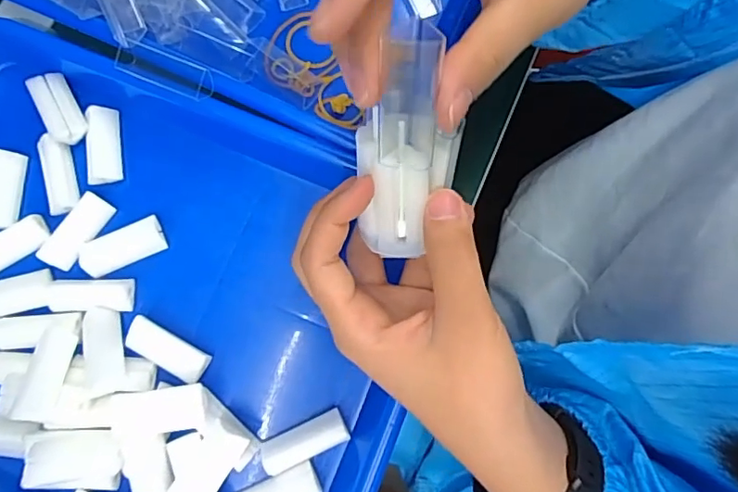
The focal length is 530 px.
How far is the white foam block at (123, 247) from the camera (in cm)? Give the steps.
Edge pixels: (79, 266), (162, 230)
Real size ≈ 5.3 cm
Apparent size = √((162 - 79)² + (266 - 230)²) = 90 px
Distance = focal length × real size / apparent size = 530 × 5.3 / 90 = 31.2 cm
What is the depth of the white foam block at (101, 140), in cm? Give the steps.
Edge pixels: (100, 106), (105, 185)
Real size ≈ 4.8 cm
Apparent size = √((105 - 100)² + (185 - 106)²) = 79 px
Distance = focal length × real size / apparent size = 530 × 4.8 / 79 = 32.2 cm
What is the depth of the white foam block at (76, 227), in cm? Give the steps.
Edge pixels: (103, 199), (48, 266)
Real size ≈ 5.0 cm
Apparent size = √((103 - 48)² + (266 - 199)²) = 87 px
Distance = focal length × real size / apparent size = 530 × 5.0 / 87 = 30.5 cm
